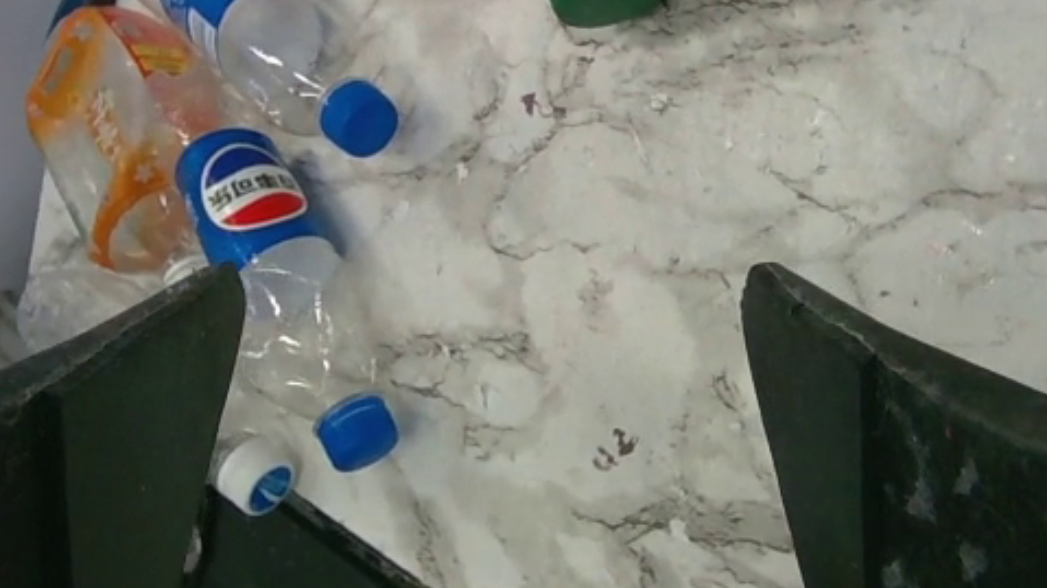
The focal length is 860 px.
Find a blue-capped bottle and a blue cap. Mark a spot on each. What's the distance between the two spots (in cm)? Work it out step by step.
Blue-capped bottle: pixel (280, 46), depth ≈ 39.0 cm
Blue cap: pixel (357, 429), depth ≈ 34.7 cm
Gap in the image plane ≈ 16.7 cm
Depth gap = 39.0 - 34.7 = 4.3 cm
Straight-line distance = √(gap in the image plane² + depth gap²) = √(16.7² + 4.3²) = 17.2 cm
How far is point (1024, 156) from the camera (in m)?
0.228
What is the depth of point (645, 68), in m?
0.312
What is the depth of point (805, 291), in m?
0.125
